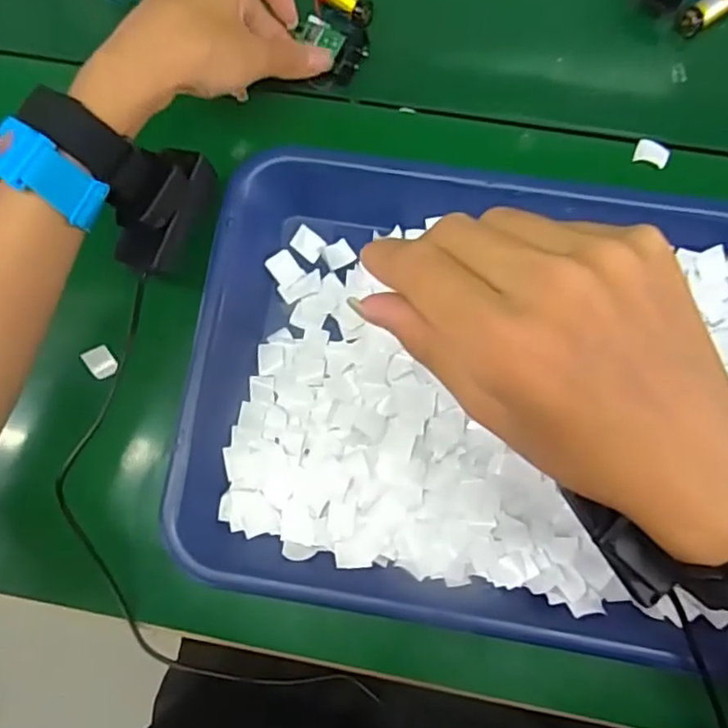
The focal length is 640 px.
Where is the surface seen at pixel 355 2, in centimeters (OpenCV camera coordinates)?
(-0.5, -22.5, 41.5)

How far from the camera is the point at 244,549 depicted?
35.7cm

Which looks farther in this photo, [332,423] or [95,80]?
[332,423]

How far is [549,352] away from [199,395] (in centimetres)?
23.6

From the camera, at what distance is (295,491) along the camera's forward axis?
0.368m

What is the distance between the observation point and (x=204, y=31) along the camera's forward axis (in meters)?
0.332

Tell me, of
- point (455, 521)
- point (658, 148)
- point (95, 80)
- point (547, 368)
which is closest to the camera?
point (547, 368)

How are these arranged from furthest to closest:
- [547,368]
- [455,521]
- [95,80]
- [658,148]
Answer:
[658,148]
[455,521]
[95,80]
[547,368]

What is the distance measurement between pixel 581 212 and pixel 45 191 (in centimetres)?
28.1

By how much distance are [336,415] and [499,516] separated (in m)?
0.108

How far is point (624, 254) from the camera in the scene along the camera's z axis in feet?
0.608

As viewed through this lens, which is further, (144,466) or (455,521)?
(144,466)

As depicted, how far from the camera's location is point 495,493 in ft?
1.155

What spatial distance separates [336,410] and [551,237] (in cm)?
19.9

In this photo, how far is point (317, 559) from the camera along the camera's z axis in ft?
1.149

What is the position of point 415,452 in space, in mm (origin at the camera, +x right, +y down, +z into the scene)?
(30, 51, 361)

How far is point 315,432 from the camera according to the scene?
0.376 meters

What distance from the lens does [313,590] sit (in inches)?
13.42

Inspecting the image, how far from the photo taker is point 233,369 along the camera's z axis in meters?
0.377

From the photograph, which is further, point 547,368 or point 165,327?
point 165,327

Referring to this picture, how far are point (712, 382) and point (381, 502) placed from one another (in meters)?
0.205

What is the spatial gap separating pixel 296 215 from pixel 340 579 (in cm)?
22.1

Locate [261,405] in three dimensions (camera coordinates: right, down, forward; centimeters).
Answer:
(-6.1, 2.6, 38.2)
